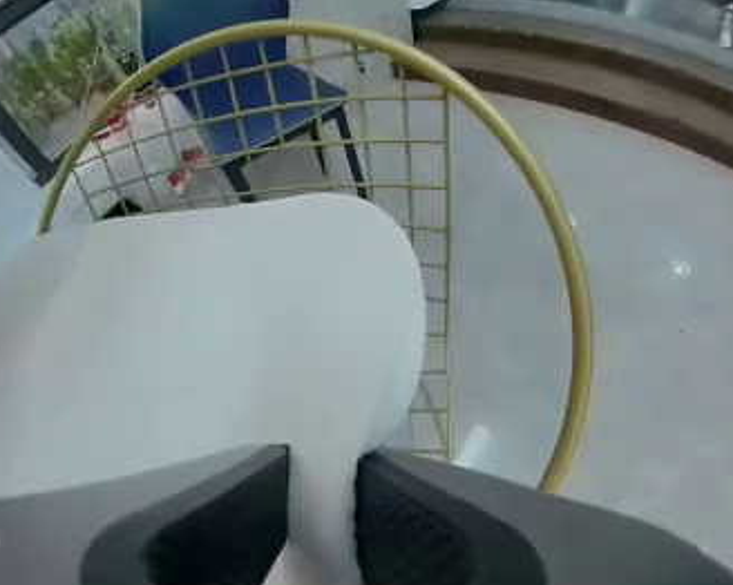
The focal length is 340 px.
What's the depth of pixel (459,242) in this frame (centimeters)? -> It's about 96.5 cm away.
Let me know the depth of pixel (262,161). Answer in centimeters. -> It's 135.7 cm away.
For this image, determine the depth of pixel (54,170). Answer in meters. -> I'd estimate 1.015 m.
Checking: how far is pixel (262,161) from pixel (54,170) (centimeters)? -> Straight line: 91.4 cm.
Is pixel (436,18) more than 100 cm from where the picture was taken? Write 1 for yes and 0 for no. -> 1
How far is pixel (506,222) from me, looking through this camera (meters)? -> That's 0.977 m.
